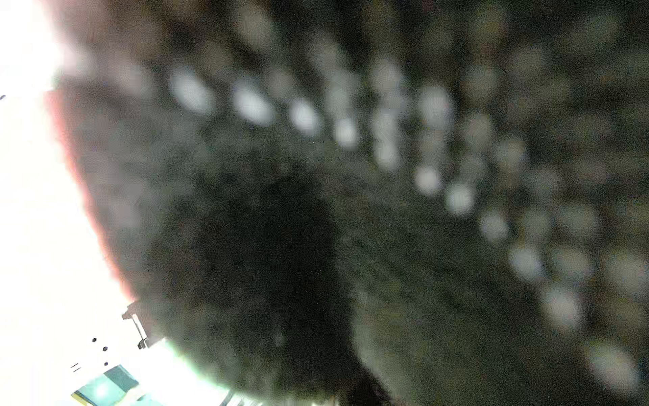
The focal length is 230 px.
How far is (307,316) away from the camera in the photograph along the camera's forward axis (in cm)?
4.6

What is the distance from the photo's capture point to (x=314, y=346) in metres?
0.045
